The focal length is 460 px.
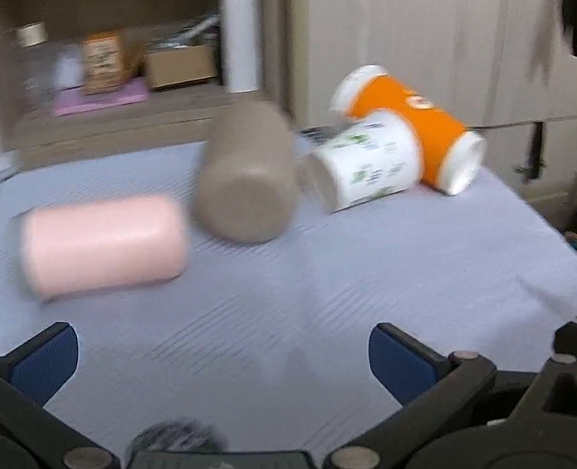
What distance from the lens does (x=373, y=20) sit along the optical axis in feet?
2.116

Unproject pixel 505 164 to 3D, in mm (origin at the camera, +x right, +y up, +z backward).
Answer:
(484, 149, -921)

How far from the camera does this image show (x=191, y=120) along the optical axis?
715 mm

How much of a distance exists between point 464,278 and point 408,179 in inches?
4.06

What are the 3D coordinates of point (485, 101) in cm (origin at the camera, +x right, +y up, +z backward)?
(38.7, 24.9, -79.8)

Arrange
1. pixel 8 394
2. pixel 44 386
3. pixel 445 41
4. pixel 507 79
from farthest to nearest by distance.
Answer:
pixel 507 79
pixel 445 41
pixel 44 386
pixel 8 394

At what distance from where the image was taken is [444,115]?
39.4cm

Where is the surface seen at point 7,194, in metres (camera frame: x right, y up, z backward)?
(-0.270, 0.038, -0.380)

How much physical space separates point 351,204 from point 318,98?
0.384m

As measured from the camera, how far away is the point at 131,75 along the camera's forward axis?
81.2cm

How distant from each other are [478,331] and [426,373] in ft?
0.671

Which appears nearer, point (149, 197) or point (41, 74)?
point (149, 197)

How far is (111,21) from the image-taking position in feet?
2.712

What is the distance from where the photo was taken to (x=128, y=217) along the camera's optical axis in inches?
10.99

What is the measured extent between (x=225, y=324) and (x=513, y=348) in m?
0.192

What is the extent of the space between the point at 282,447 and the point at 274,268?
137 millimetres

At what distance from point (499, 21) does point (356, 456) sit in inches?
33.39

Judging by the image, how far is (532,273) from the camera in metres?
0.326

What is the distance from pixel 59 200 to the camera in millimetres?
379

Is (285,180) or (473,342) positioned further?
(285,180)

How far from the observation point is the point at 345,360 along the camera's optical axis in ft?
0.867

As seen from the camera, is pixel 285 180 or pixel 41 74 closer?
pixel 285 180

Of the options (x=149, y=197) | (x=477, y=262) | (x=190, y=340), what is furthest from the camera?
(x=477, y=262)
